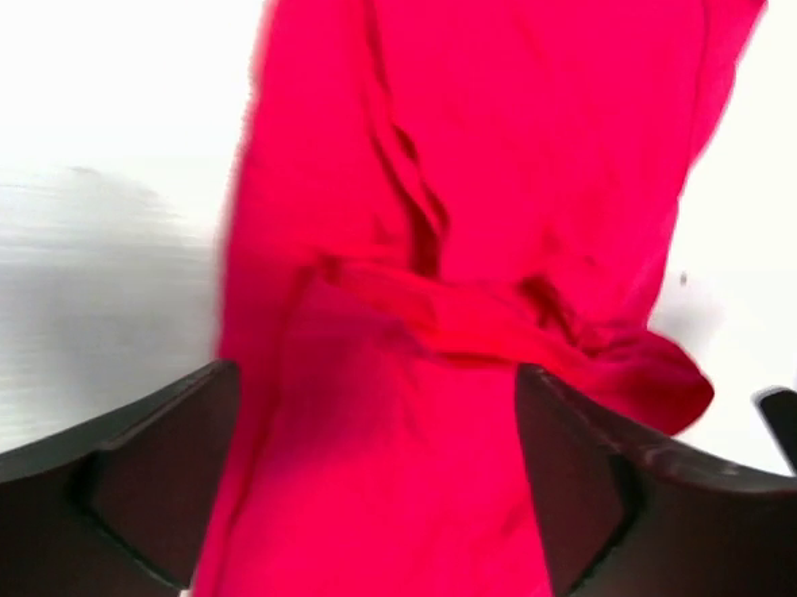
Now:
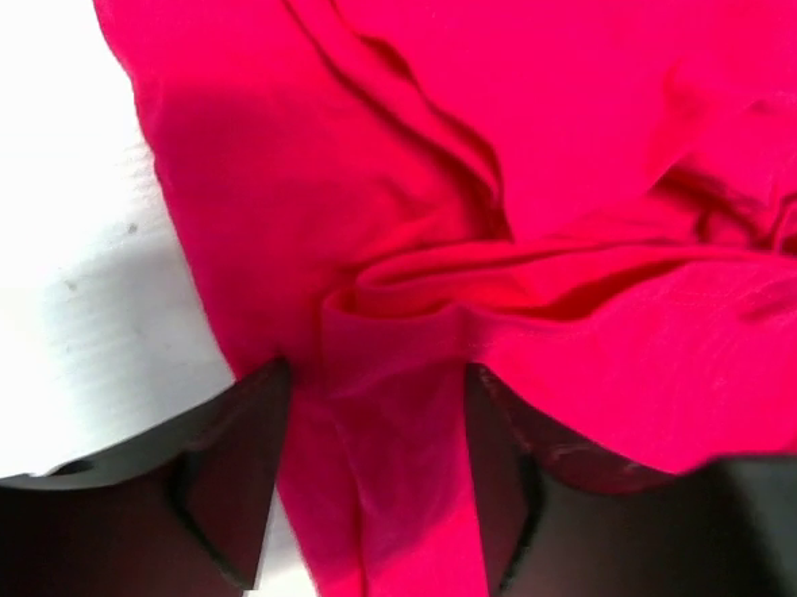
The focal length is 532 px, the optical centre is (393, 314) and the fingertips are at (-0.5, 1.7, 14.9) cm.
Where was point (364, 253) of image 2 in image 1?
[343, 256]
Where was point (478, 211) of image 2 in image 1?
[418, 255]
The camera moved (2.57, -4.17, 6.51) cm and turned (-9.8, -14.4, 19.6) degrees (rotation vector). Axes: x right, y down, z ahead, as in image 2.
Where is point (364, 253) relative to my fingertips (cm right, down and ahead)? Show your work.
Match in image 1: (343, 256)
Lens distortion: small
Corrected for the turn = (343, 256) rotated by (9.8, 14.4, -19.6) degrees = (442, 160)
Disparity in y = 160 - 253 = -93 px
Pixels from centre = 160 - 314 = -154 px
Depth = (focal length · move down - pixels from centre · move ahead) / disparity = (532 · (-4.17) - (-154) · 6.51) / (-93) = (-2218.44 - (-1002.54)) / (-93) = -1215.9 / (-93) = 13.1 cm
Right of the camera = (x - centre x) · depth / focal length = (364 - 393) · 13.1 / 532 = -0.7 cm
Down from the camera = (y - centre y) · depth / focal length = (253 - 314) · 13.1 / 532 = -1.5 cm
From the fingertips = (right, down, depth) - fingertips = (-0.7, -1.5, 13.1) - (-0.5, 1.7, 14.9) = (-0.2, -3.2, -1.8) cm
Would the fingertips close on that exact spot? no
